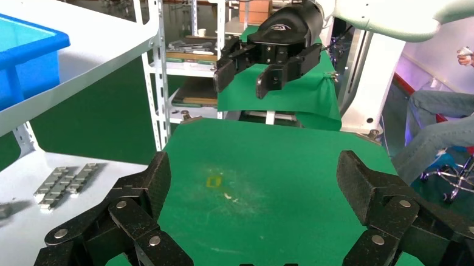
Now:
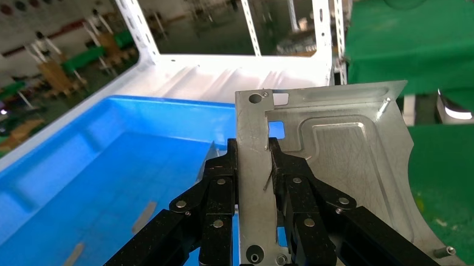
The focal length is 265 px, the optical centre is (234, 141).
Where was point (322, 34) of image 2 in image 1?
[156, 9]
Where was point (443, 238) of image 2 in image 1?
[222, 208]
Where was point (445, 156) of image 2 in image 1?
[255, 147]
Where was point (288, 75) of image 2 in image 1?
[109, 35]
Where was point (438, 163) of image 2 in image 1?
[247, 151]
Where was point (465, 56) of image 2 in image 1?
[308, 86]
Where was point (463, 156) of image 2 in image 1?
[268, 149]
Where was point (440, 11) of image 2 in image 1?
hidden
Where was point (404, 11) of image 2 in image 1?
hidden
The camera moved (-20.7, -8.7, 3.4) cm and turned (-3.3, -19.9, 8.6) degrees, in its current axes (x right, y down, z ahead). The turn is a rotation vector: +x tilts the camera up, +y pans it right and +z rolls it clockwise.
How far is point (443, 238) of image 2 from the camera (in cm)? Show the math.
In image 1: (222, 208)
Lens distortion: small
Corrected for the turn = (222, 208) rotated by (3.3, 19.9, -8.6) degrees = (325, 189)
Disparity in x = 325 − 443 = -118 px
Pixels from centre = 325 − 234 = 91 px
Depth = (focal length × move right − pixels from centre × move ahead) / disparity = (265 × (-20.7) − 91 × 3.4) / (-118) = (-5485.5 − 309.4) / (-118) = -5794.9 / (-118) = 49.1 cm
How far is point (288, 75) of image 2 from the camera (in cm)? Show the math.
In image 1: (109, 35)
Lens distortion: small
Corrected for the turn = (109, 35) rotated by (3.3, 19.9, -8.6) degrees = (194, 41)
Disparity in x = 194 − 288 = -94 px
Pixels from centre = 194 − 234 = -40 px
Depth = (focal length × move right − pixels from centre × move ahead) / disparity = (265 × (-20.7) − (-40) × 3.4) / (-94) = (-5485.5 − (-136)) / (-94) = -5349.5 / (-94) = 56.9 cm
